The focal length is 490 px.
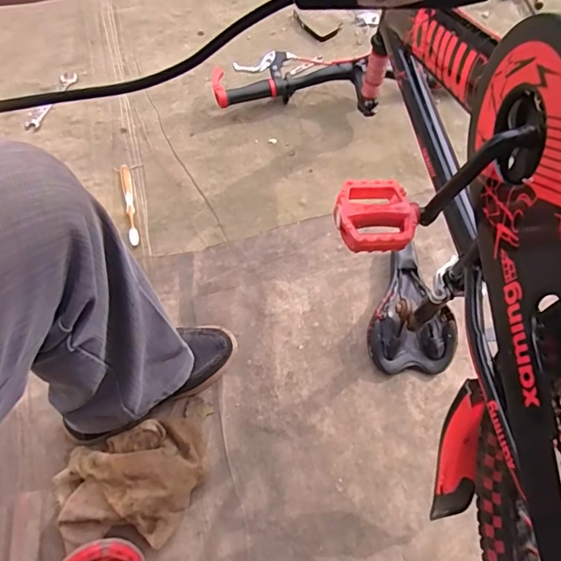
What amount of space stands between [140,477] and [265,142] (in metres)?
0.616

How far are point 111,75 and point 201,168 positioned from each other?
28.3 cm

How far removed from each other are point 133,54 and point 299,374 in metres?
0.740

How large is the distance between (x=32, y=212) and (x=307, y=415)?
1.714 ft

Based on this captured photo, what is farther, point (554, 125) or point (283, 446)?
point (283, 446)

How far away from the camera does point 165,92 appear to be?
1.009m

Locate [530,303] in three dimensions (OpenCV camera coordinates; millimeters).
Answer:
(183, 17, 354)

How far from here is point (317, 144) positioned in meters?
0.929

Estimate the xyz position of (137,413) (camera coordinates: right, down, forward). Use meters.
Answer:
(-0.188, 0.176, 0.650)

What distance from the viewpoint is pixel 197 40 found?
3.444 ft

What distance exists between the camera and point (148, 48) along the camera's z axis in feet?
3.354

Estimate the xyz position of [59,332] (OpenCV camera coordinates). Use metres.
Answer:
(-0.192, 0.045, 0.431)

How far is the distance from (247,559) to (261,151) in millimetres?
677

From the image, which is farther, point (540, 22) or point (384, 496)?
point (384, 496)

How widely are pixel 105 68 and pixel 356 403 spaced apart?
31.73 inches

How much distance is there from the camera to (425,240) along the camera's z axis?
2.792 feet

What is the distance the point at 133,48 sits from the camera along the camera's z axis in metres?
1.011

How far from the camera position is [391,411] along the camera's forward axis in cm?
75.4

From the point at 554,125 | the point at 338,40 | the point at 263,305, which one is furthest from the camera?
the point at 338,40

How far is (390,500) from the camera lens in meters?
0.703

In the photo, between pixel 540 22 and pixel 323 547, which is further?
pixel 323 547

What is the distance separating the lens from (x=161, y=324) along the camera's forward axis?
0.600m

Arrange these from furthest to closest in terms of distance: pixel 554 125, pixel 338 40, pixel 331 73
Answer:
pixel 338 40 → pixel 331 73 → pixel 554 125
